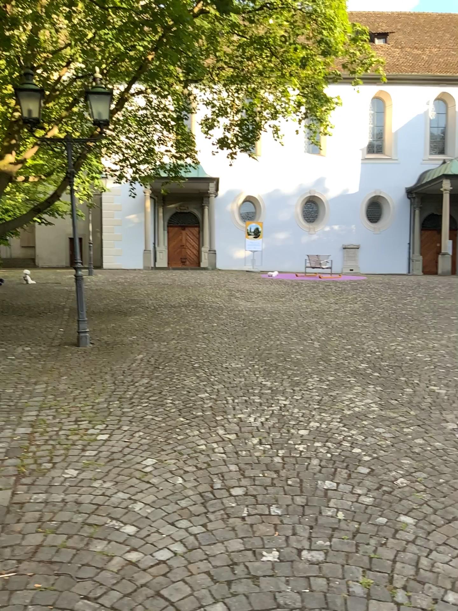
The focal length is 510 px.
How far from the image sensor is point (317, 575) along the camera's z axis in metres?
2.08

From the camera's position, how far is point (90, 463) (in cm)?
318

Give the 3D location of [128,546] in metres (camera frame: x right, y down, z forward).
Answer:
(-0.45, 1.11, 2.29)

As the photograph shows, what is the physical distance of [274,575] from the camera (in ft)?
6.84

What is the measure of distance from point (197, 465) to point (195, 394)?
154 centimetres

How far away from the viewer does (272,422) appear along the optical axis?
3.87m

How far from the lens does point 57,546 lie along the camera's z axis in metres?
2.30

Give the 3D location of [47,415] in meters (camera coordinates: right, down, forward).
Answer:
(-1.45, 0.94, 4.10)

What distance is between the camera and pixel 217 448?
3373 millimetres

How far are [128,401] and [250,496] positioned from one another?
6.61 feet

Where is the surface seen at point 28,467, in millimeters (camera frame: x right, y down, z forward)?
(-1228, 1040, 3137)

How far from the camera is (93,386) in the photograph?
4914 mm

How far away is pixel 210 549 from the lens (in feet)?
7.43

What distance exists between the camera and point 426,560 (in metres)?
2.16
